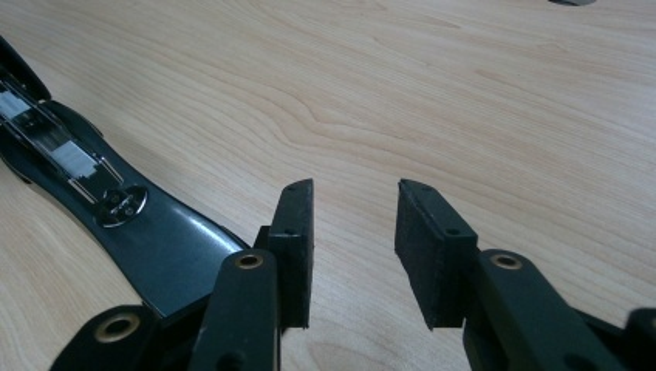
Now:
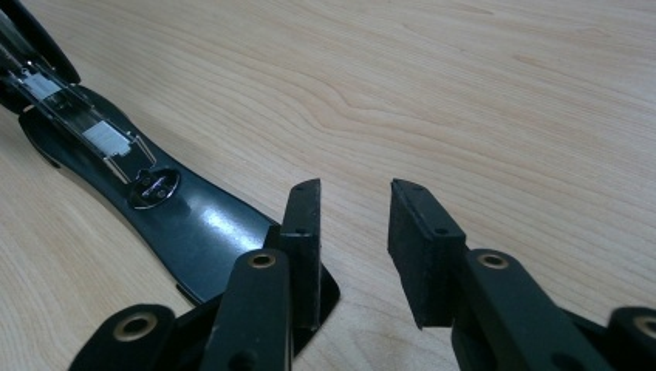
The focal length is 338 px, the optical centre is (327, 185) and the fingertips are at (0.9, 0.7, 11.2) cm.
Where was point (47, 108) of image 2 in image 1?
[14, 129]
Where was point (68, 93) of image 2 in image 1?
[37, 112]
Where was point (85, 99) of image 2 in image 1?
[53, 119]
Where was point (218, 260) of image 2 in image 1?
[185, 275]
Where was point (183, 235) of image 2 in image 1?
[150, 252]
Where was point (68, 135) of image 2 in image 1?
[37, 154]
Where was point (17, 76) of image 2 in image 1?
out of view
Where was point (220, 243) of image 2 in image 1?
[187, 259]
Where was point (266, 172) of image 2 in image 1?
[235, 187]
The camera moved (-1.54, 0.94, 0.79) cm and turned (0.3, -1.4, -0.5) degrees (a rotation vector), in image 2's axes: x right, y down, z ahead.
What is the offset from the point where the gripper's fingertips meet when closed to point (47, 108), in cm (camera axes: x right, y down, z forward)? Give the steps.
In image 1: (14, 129)
Lens distortion: small
With the camera's turn undone = (14, 129) rotated by (-0.3, 1.4, 0.5) degrees = (30, 129)
Disparity in y = 129 - 108 = 21 px
Pixels from centre = 129 - 185 = -56 px
Depth = (focal length * move down - pixels from centre * move ahead) / disparity = (338 * 0.94 - (-56) * 0.79) / 21 = (317.72 - (-44.24)) / 21 = 361.96 / 21 = 17.2 cm
Right of the camera ~ -14.4 cm
Down from the camera ~ -3.9 cm
From the fingertips = (right, down, depth) - fingertips = (-14.4, -3.9, 17.2) - (0.9, 0.7, 11.2) = (-15.3, -4.6, 6.0) cm
Between the fingers? no
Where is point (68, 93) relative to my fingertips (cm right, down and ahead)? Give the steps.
In image 1: (37, 112)
Lens distortion: small
With the camera's turn undone = (37, 112) rotated by (-0.3, 1.4, 0.5) degrees = (52, 113)
Disparity in y = 113 - 93 = 20 px
Pixels from centre = 113 - 185 = -72 px
Depth = (focal length * move down - pixels from centre * move ahead) / disparity = (338 * 0.94 - (-72) * 0.79) / 20 = (317.72 - (-56.88)) / 20 = 374.6 / 20 = 18.7 cm
Right of the camera ~ -14.5 cm
Down from the camera ~ -5.2 cm
From the fingertips = (right, down, depth) - fingertips = (-14.5, -5.2, 18.7) - (0.9, 0.7, 11.2) = (-15.4, -5.9, 7.5) cm
Between the fingers? no
